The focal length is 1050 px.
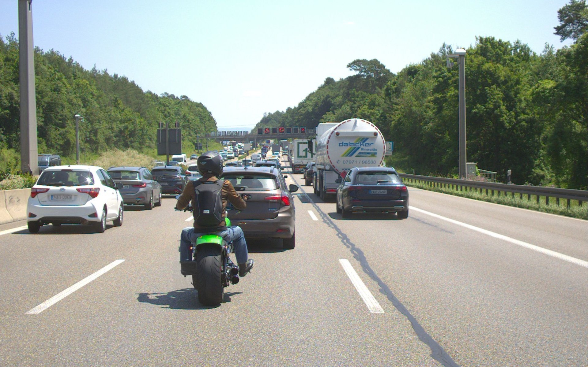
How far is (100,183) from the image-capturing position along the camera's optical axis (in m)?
22.7

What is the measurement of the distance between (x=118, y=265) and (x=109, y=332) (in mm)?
6205

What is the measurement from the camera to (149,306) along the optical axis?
36.2 ft

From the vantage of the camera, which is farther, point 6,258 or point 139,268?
point 6,258

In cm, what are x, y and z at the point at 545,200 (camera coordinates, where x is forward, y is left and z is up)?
(3944, -953, -79)

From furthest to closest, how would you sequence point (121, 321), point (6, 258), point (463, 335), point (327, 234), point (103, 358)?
point (327, 234)
point (6, 258)
point (121, 321)
point (463, 335)
point (103, 358)

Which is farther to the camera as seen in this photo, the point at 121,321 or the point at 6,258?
the point at 6,258

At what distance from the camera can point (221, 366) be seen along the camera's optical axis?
785 centimetres

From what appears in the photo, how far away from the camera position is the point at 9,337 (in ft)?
30.3

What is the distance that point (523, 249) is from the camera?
19.1 metres

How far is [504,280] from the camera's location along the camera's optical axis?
14084 millimetres

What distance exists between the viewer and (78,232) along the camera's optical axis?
74.9 feet

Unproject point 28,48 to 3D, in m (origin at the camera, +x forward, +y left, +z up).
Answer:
(33.71, 8.48, 4.20)

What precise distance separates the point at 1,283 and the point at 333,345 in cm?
602

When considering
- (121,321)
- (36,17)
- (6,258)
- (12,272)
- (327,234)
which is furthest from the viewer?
(36,17)

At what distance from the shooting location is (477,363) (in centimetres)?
816

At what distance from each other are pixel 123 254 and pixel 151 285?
14.7 ft

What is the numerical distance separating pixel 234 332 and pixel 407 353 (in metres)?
1.81

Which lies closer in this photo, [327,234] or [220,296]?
[220,296]

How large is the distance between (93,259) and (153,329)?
712cm

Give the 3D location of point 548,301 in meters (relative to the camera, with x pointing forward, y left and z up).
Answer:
(11.83, -2.90, -1.36)

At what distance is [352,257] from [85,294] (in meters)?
6.06

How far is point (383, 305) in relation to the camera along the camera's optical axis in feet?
37.2
